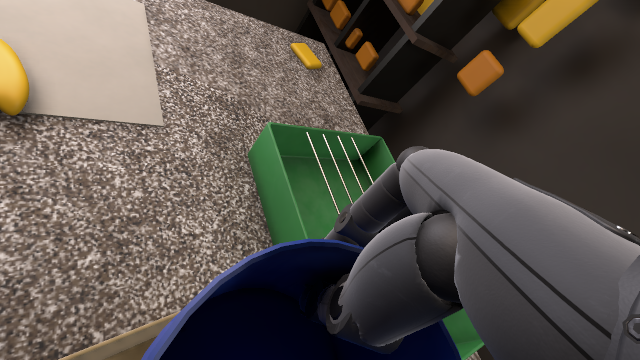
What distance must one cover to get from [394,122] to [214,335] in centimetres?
199.5

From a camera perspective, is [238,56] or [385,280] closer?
[385,280]

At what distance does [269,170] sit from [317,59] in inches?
28.07

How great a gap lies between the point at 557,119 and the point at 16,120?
70.47 inches

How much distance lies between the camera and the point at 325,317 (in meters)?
0.128

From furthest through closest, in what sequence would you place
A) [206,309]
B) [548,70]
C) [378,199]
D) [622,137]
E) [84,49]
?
1. [548,70]
2. [622,137]
3. [84,49]
4. [206,309]
5. [378,199]

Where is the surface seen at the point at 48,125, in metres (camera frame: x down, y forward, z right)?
(-0.102, 0.572, -0.509)

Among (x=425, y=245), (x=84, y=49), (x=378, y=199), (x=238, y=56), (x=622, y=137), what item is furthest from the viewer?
(x=622, y=137)

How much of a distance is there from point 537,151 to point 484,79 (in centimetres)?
43.1

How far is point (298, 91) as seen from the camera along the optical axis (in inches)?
42.84

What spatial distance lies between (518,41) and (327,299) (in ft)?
5.857

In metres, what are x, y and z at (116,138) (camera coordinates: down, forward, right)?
(-0.086, 0.630, -0.421)

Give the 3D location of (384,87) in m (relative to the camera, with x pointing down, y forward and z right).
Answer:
(-0.509, 1.677, 0.355)

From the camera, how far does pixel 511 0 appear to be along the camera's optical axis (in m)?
1.380

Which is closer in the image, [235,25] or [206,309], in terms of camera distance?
[206,309]

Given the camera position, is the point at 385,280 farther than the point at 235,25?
No

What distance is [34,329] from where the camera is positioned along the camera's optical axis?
1.385ft

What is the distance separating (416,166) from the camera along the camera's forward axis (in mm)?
113

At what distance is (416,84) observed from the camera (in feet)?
6.216

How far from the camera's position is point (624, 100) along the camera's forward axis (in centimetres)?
118.2

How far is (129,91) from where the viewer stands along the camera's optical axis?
2.295 feet

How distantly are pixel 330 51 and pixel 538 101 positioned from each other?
1.118m

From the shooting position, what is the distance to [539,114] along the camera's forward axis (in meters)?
1.397
